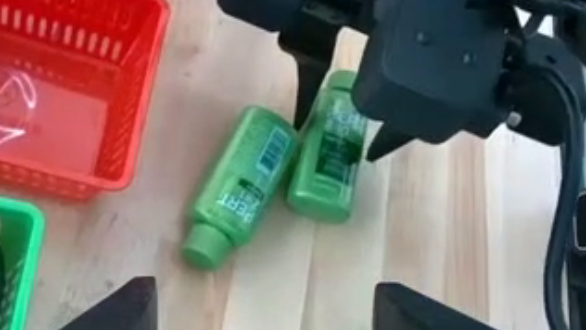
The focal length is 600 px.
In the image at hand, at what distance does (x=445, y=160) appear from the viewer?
424 mm

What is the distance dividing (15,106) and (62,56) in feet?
0.138

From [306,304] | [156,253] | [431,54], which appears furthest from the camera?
[306,304]

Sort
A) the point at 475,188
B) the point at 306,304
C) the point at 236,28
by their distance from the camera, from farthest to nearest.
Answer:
the point at 475,188, the point at 236,28, the point at 306,304

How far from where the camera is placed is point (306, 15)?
0.286 metres

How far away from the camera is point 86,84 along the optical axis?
13.01 inches

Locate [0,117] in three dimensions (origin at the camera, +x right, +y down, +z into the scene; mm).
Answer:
(-154, -25, 301)

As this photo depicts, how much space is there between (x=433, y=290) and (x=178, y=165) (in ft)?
0.564

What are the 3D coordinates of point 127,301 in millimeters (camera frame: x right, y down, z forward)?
(-26, 22, 91)

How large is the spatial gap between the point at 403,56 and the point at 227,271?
15.1 centimetres

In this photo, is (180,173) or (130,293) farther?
(180,173)

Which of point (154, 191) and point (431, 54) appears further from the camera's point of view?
point (154, 191)

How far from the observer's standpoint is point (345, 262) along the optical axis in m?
0.357

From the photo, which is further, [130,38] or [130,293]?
[130,38]

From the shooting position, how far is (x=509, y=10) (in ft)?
0.859

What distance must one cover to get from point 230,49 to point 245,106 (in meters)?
0.042

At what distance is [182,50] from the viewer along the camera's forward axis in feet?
1.215

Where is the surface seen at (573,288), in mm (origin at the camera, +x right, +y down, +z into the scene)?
(185, 83, 422)

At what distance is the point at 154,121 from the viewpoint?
342 millimetres

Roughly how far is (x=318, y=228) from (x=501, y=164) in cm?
16.1

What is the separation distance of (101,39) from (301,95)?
0.115 meters

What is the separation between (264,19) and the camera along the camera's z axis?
0.285 metres

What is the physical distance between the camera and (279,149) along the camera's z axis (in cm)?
34.0
